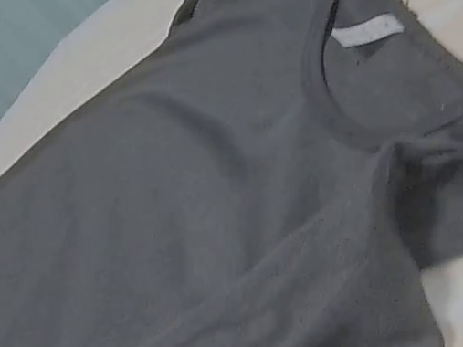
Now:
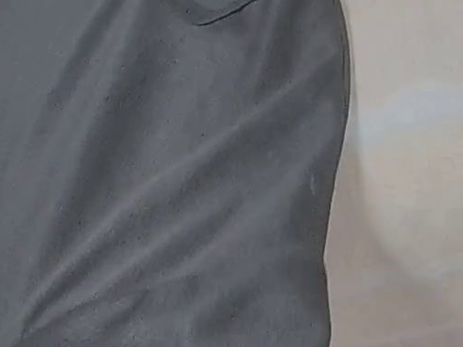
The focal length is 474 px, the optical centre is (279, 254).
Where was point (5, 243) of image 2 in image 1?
out of view
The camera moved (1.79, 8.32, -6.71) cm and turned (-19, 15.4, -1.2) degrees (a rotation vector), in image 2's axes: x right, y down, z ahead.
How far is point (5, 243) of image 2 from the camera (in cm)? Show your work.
Same point in image 1: out of view, so can't triangulate
Depth ≈ 20.8 cm
